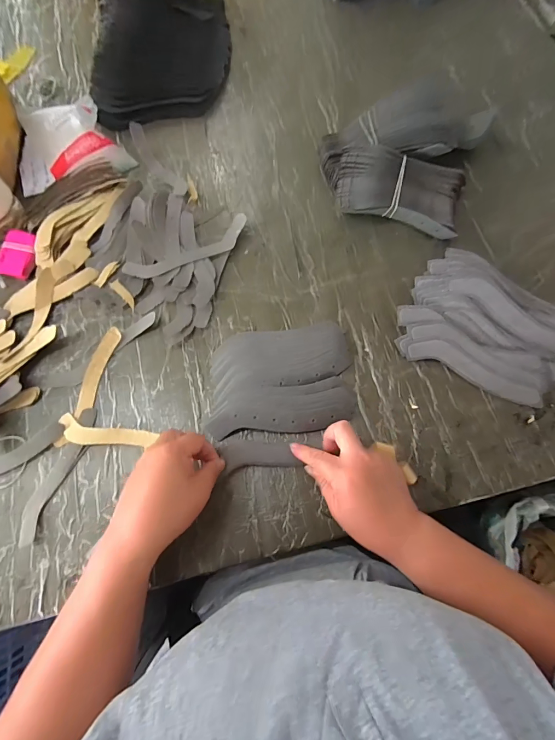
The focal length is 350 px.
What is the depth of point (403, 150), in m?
0.448
